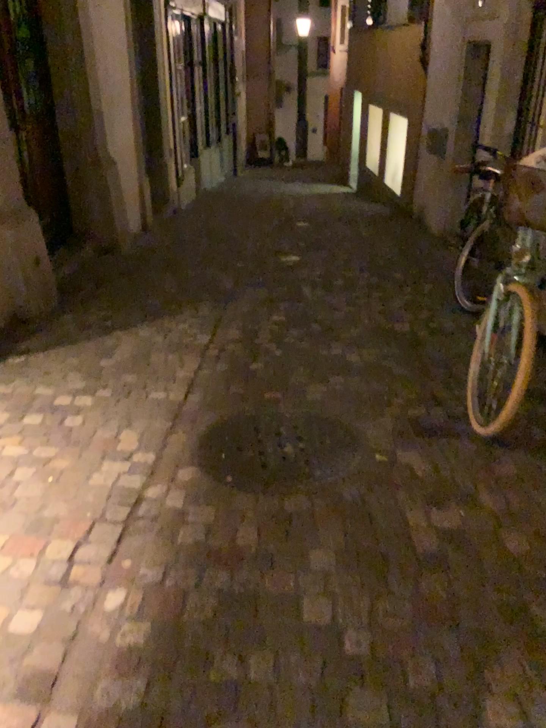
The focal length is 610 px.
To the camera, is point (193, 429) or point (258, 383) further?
point (258, 383)

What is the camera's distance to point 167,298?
14.7 ft

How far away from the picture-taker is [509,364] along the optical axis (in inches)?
108

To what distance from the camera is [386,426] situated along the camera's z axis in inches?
106

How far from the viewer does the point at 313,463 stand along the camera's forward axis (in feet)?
7.92

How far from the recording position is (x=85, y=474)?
231 cm

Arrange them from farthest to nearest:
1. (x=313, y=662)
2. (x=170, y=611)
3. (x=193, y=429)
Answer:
(x=193, y=429)
(x=170, y=611)
(x=313, y=662)

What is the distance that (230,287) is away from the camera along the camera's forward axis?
4.73 meters

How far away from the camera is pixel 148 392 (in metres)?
3.02

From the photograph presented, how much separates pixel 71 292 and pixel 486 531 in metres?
3.59

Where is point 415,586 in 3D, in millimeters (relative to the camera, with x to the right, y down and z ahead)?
(411, 658, 1749)

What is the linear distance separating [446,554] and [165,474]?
1060 mm

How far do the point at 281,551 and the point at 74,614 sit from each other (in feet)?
2.05

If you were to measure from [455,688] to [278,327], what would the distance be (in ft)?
8.80

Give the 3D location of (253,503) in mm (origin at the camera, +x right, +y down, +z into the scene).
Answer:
(-66, 520, 2154)

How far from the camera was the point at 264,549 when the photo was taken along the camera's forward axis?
1.92 meters

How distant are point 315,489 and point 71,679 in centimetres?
103

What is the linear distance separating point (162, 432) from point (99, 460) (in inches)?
12.8

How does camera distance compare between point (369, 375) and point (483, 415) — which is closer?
point (483, 415)

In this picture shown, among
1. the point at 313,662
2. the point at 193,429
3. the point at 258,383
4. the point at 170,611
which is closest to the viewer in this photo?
the point at 313,662

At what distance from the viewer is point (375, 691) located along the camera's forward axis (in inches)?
56.3

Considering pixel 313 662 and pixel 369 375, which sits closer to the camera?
pixel 313 662

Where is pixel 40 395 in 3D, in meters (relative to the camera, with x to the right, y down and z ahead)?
(-1.12, 0.19, 2.94)
